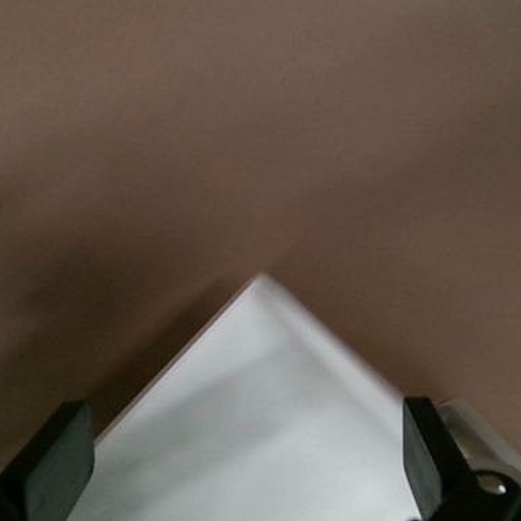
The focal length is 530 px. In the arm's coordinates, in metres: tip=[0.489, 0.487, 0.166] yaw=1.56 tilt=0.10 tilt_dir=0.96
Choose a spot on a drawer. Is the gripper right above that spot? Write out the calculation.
Drawer: at (264, 431)
Where the gripper would land: (238, 262)
Error right in the image ≈ 0.013 m
Error up in the image ≈ -0.096 m
Image right, in the arm's axes = (cos(yaw), sin(yaw)) = (cos(1.56), sin(1.56)) = (0.011, 1.000)
Image up, in the arm's axes = (-sin(yaw), cos(yaw)) = (-1.000, 0.011)
Move = error right * image right + error up * image up = 0.013 * (0.011, 1.000) + (-0.096) * (-1.000, 0.011) = (0.096, 0.012) m
Target = tip + move = (0.489, 0.487) + (0.096, 0.012) = (0.585, 0.499) m
Distance to move = sqrt(0.096^2 + 0.012^2) = 0.097 m
Lined up (within 0.02 m)? 0.097 >= 0.02, so no
